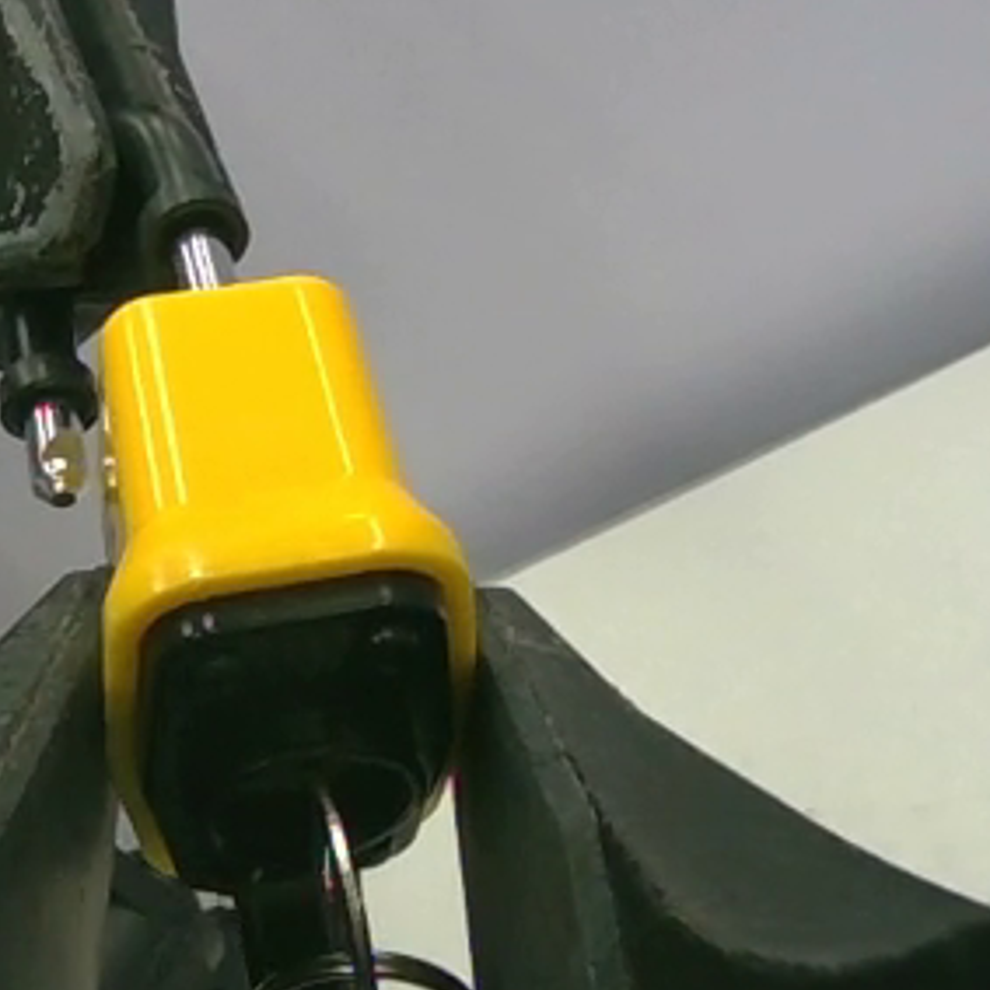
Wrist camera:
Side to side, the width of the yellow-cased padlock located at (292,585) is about 3 cm.
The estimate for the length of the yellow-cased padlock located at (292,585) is 5 cm.
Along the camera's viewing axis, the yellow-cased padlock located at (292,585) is 12 cm out.
